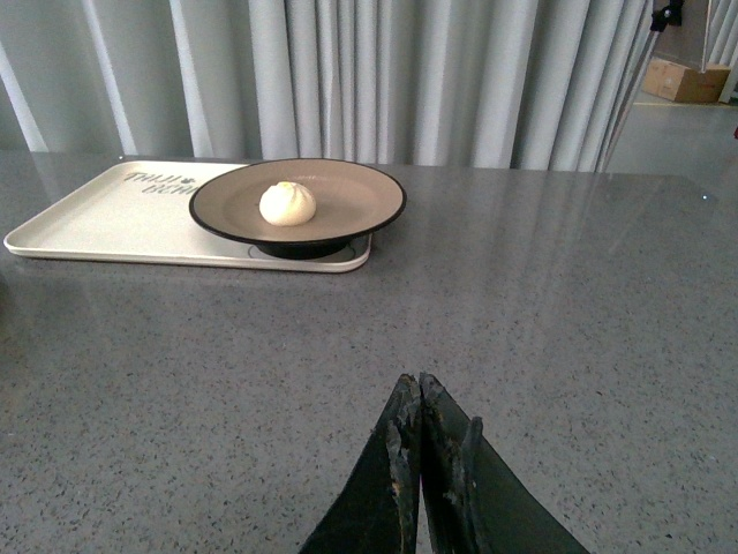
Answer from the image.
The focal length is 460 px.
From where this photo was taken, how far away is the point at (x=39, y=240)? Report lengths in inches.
It's roughly 19.3 in from the lens.

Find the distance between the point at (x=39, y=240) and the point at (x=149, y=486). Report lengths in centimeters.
36.5 cm

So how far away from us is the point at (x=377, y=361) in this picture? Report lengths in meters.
It's roughly 0.350 m from the lens.

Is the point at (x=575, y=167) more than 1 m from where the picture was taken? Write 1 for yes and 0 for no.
0

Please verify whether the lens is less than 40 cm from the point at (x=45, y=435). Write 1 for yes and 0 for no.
1

